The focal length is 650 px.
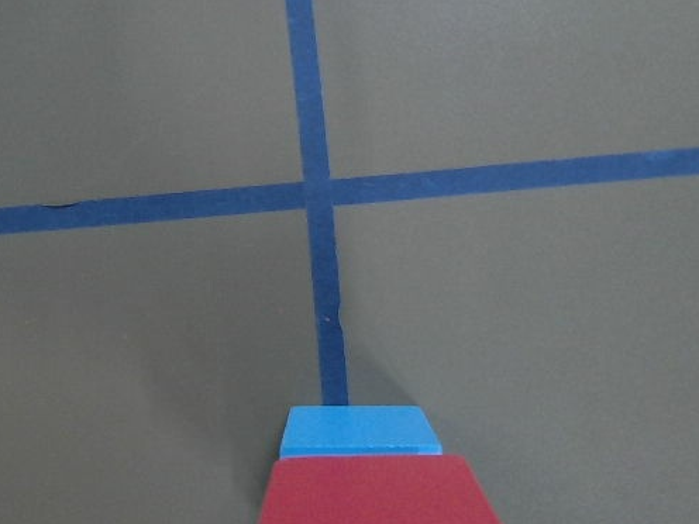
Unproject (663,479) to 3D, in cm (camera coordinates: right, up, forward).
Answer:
(11.6, -8.0, 24.8)

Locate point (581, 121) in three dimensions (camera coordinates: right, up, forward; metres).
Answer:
(0.086, 0.052, 0.244)

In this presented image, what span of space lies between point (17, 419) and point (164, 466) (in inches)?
2.28

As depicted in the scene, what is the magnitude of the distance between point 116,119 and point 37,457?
0.427ft

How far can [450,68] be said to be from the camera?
0.242m

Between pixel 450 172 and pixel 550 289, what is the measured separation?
5.7 centimetres

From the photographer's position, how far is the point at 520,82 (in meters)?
0.243

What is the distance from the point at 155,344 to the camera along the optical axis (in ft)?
0.800

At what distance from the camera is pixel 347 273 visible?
0.801 ft

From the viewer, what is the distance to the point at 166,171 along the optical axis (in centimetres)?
24.2

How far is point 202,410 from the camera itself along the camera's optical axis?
0.803ft

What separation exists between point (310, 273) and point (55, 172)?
103 mm

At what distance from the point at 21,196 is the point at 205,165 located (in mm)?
70

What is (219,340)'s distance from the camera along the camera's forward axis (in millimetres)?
244

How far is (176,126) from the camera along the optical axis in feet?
0.792

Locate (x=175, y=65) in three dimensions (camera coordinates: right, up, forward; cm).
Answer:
(-6.5, 7.4, 24.1)

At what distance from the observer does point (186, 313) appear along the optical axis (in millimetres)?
244

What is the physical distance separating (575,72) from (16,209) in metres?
0.215
